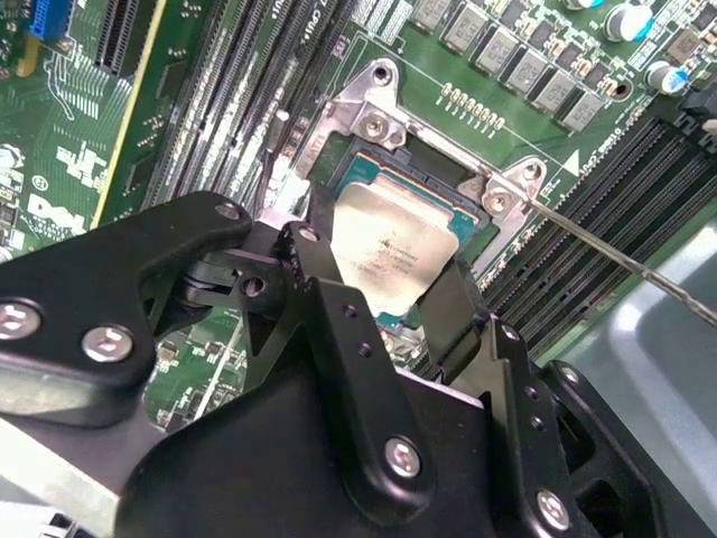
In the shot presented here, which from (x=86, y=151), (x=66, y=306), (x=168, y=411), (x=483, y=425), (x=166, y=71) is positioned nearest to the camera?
(x=66, y=306)

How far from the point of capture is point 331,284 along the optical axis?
9.1 centimetres

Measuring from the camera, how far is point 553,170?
143mm

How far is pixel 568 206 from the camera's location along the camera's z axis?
0.148 metres

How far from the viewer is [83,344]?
5.8 centimetres

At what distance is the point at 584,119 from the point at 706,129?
0.033 meters

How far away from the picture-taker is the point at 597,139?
13.7 centimetres

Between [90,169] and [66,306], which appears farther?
[90,169]

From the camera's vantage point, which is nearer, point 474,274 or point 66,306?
point 66,306

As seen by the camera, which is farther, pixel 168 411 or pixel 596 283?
pixel 168 411

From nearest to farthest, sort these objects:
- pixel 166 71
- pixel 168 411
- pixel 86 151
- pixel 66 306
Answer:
pixel 66 306
pixel 166 71
pixel 86 151
pixel 168 411

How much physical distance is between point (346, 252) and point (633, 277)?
10.6cm

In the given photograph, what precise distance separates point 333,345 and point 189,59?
3.77 inches

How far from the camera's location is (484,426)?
3.41 inches

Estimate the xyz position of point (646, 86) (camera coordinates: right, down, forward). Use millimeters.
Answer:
(85, -53, 128)

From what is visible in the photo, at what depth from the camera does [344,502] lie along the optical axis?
6.0cm

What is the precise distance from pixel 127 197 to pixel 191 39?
0.049m

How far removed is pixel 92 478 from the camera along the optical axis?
53mm

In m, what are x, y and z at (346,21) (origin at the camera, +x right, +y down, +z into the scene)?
(-0.003, -0.068, 0.122)

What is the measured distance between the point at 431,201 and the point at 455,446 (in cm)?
8.4

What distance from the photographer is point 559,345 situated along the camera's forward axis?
0.178 meters

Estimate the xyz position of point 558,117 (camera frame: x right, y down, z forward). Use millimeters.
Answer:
(61, -45, 132)

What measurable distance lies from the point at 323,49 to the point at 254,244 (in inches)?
2.39
